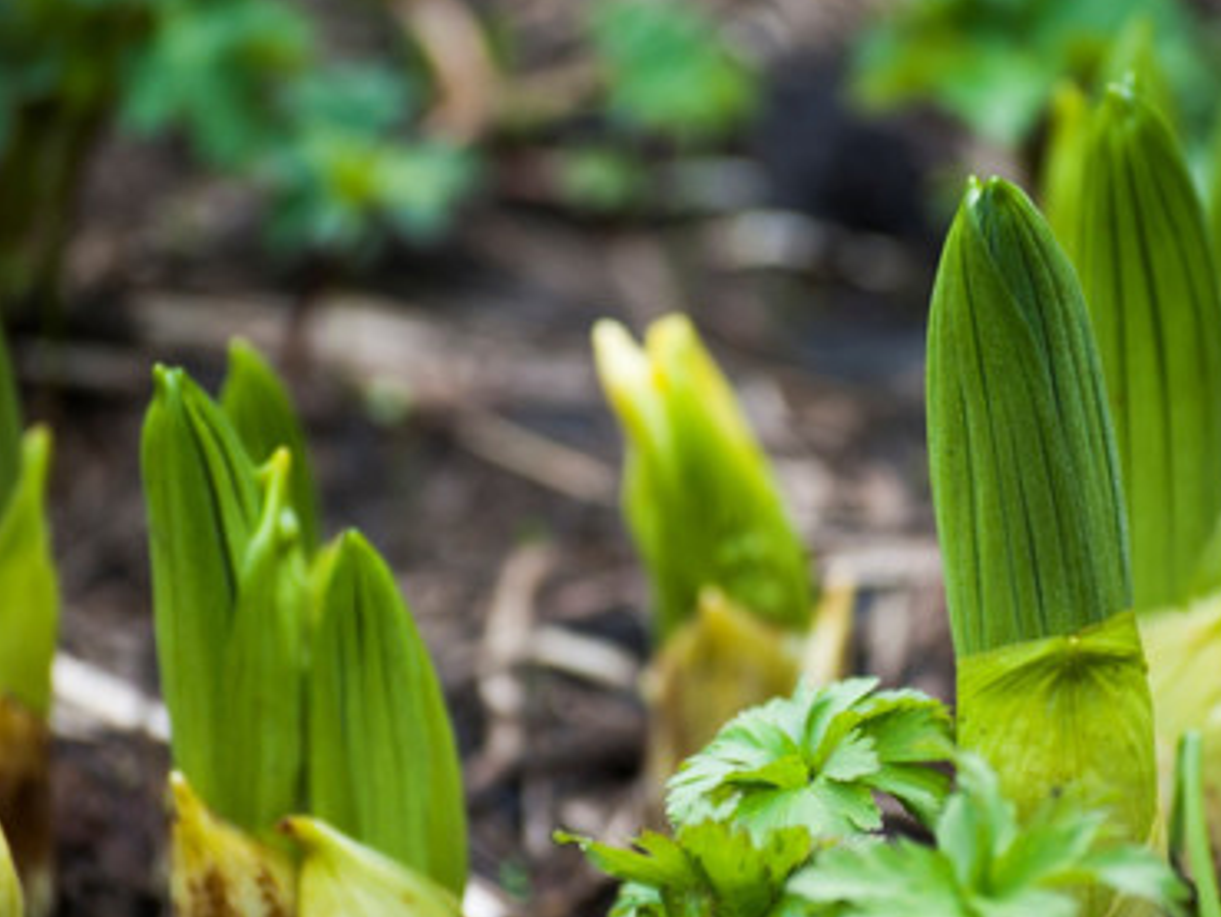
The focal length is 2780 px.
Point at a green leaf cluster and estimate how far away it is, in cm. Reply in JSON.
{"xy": [286, 637], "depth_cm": 29.9}
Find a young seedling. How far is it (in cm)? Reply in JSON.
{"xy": [1176, 458], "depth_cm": 31.3}
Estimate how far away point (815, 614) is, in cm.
37.9
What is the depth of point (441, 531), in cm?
45.2
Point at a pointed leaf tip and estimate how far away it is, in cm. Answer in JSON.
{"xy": [1020, 435], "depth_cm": 27.6}
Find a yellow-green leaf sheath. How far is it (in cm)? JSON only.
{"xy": [1219, 703], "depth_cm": 31.4}
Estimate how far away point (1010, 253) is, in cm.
27.2
